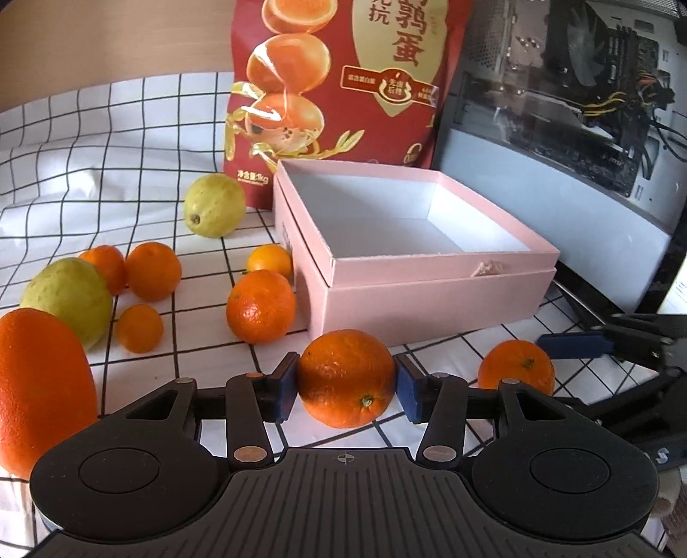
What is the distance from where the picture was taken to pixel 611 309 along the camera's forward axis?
216 millimetres

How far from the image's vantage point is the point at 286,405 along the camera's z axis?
10.7 cm

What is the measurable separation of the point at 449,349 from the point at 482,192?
233 mm

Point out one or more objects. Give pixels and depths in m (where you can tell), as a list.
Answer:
- medium mandarin [260, 306]: 0.174 m
- checked cloth [128, 142]: 0.302 m
- glass-sided computer case [579, 107]
- big orange [41, 386]
- red bag [343, 81]: 0.287 m
- green-yellow fruit [71, 300]: 0.127 m

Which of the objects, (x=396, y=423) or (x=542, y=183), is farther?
(x=542, y=183)

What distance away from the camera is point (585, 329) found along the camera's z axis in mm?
244

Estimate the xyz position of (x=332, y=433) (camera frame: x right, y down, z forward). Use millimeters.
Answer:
(-6, 75, 150)

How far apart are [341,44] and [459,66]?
200 millimetres

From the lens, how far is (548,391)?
0.146 m

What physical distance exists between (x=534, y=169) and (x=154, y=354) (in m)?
0.373

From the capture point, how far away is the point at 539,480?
0.151 ft

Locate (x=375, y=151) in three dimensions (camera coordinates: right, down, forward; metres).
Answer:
(0.034, -0.147, 0.334)

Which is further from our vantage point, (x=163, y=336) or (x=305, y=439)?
(x=163, y=336)

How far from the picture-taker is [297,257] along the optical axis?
0.711 ft

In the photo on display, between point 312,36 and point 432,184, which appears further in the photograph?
point 432,184

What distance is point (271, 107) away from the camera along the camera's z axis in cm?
29.7

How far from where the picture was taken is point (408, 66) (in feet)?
0.949

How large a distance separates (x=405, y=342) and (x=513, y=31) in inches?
14.85
